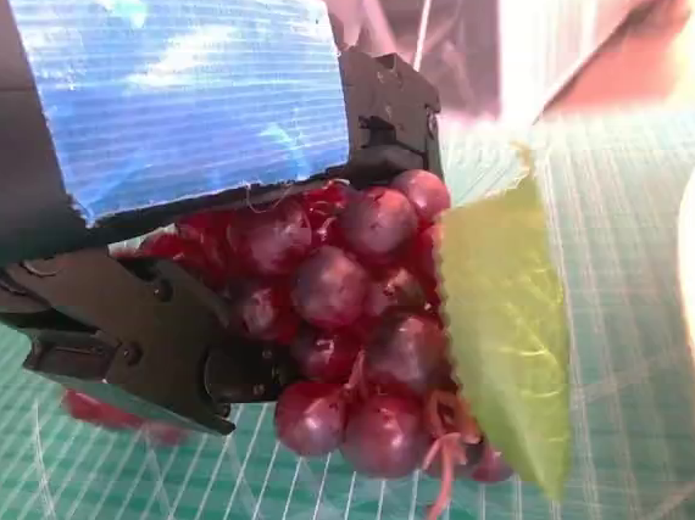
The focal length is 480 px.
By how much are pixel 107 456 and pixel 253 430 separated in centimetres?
5.7

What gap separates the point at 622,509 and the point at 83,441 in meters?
0.190

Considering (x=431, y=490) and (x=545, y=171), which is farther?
(x=545, y=171)

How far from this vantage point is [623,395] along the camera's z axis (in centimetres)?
15.9

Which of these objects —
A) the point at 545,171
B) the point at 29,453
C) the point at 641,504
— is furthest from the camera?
the point at 545,171

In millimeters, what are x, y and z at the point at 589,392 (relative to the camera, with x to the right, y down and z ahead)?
(83, 46, 162)

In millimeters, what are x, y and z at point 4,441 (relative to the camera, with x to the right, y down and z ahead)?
(-142, 75, 194)

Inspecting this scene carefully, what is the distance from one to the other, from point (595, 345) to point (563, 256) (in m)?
0.054

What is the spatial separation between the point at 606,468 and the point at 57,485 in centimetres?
18.8

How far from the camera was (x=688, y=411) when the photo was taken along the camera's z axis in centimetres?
14.9

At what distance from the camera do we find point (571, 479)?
0.460ft

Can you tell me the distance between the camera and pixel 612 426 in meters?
0.151

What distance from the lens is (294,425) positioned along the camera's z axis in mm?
96

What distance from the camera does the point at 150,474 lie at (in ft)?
0.551

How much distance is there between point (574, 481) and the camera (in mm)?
139

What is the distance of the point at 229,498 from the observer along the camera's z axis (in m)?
0.154
